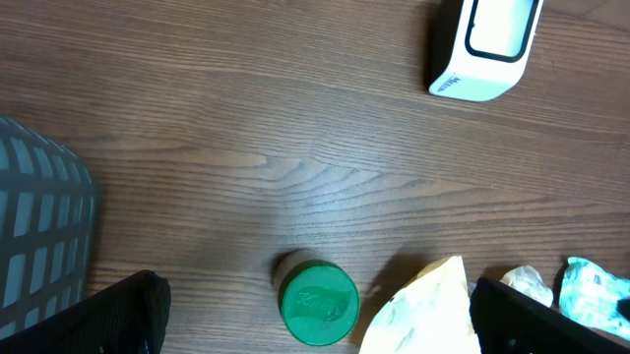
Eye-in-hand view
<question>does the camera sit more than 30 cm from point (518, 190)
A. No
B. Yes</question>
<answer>B</answer>
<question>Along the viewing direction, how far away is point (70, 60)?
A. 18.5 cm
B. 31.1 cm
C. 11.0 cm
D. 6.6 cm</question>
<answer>B</answer>
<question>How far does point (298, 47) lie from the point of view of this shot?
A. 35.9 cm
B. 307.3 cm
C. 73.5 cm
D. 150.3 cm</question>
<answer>A</answer>
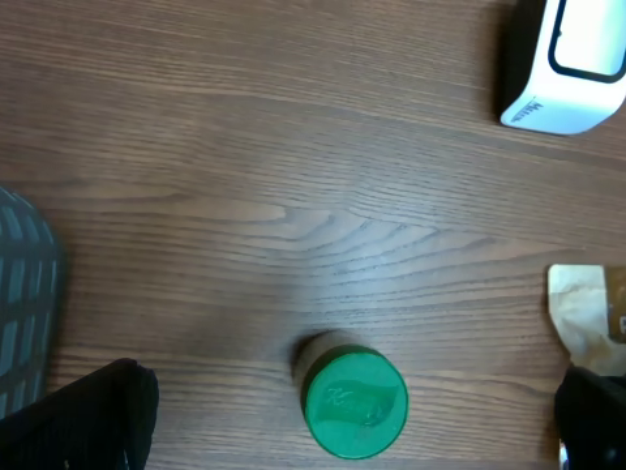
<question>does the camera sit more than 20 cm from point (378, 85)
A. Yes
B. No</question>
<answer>A</answer>
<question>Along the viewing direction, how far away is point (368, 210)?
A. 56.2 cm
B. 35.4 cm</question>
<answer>B</answer>
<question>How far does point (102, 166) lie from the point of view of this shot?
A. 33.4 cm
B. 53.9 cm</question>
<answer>A</answer>
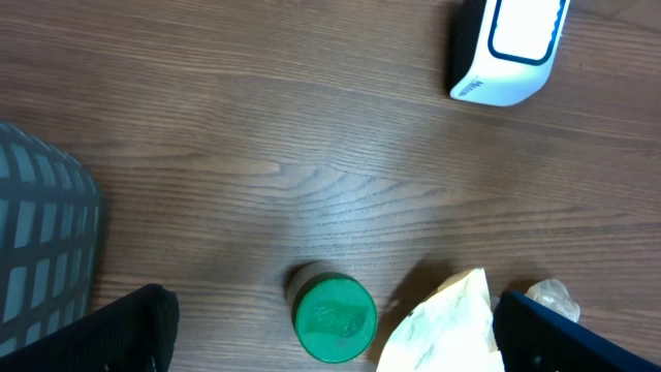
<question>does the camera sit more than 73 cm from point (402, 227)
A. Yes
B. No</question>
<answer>B</answer>
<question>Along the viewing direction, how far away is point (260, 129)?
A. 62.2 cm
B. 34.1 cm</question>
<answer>B</answer>
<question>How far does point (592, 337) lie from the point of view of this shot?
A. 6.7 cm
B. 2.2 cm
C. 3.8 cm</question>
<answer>A</answer>
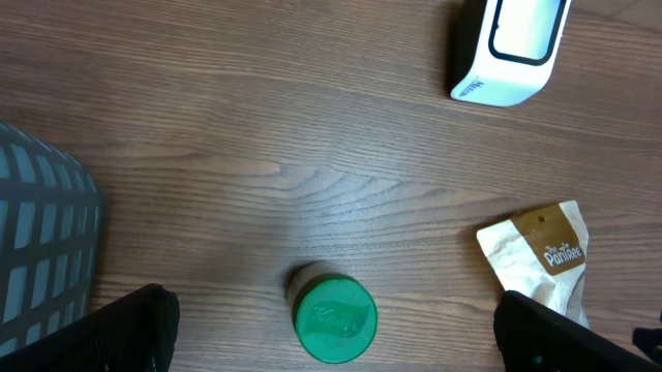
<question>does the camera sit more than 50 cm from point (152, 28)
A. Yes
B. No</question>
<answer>B</answer>
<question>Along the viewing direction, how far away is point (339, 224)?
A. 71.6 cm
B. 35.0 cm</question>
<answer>B</answer>
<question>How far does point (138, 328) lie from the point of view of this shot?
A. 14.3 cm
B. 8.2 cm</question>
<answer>B</answer>
